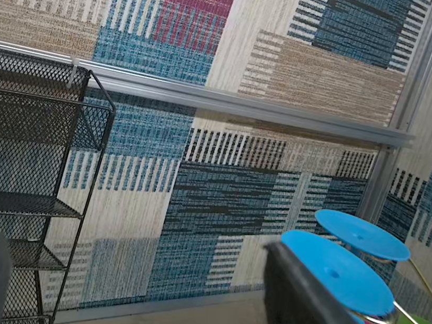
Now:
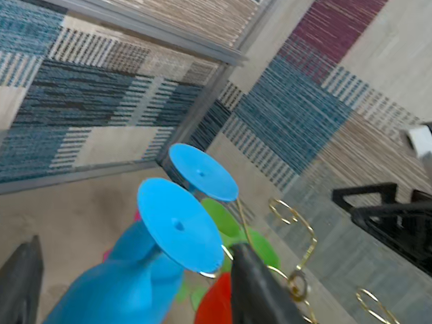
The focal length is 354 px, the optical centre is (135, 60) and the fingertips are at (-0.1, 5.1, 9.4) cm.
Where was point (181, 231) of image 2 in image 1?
[336, 278]
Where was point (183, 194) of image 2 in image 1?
[335, 246]
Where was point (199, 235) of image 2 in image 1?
[356, 284]
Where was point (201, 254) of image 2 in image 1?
[361, 297]
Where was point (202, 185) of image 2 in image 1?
[363, 246]
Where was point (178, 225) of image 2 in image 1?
[332, 273]
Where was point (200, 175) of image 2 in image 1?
[359, 238]
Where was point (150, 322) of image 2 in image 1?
out of view
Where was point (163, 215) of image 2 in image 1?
[315, 264]
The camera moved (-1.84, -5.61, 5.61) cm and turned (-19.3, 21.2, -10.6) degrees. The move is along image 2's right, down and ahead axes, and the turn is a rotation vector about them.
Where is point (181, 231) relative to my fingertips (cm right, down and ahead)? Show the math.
Same point in image 1: (336, 278)
Lens distortion: small
Without the rotation = (336, 278) rotated by (19.3, -21.2, 10.6) degrees = (149, 139)
Parallax in y = 139 - 231 = -92 px
Pixels from centre = 139 - 60 = 79 px
Depth = (focal length * move down - pixels from centre * move ahead) / parallax = (354 * (-5.61) - 79 * 5.61) / (-92) = (-1985.94 - 443.19) / (-92) = -2429.13 / (-92) = 26.4 cm
Right of the camera ≈ 3.5 cm
Down from the camera ≈ 12.0 cm
From the fingertips = (right, down, depth) - fingertips = (3.5, 12.0, 26.4) - (-0.1, 5.1, 9.4) = (3.6, 6.9, 17.0) cm
Would the fingertips close on that exact spot? no
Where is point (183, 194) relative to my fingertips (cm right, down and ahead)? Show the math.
Same point in image 1: (335, 246)
Lens distortion: small
Without the rotation = (335, 246) rotated by (19.3, -21.2, 10.6) degrees = (155, 116)
Parallax in y = 116 - 194 = -78 px
Pixels from centre = 116 - 60 = 56 px
Depth = (focal length * move down - pixels from centre * move ahead) / parallax = (354 * (-5.61) - 56 * 5.61) / (-78) = (-1985.94 - 314.16) / (-78) = -2300.1 / (-78) = 29.5 cm
Right of the camera ≈ 4.0 cm
Down from the camera ≈ 10.5 cm
From the fingertips = (right, down, depth) - fingertips = (4.0, 10.5, 29.5) - (-0.1, 5.1, 9.4) = (4.1, 5.4, 20.1) cm
Would the fingertips close on that exact spot? no
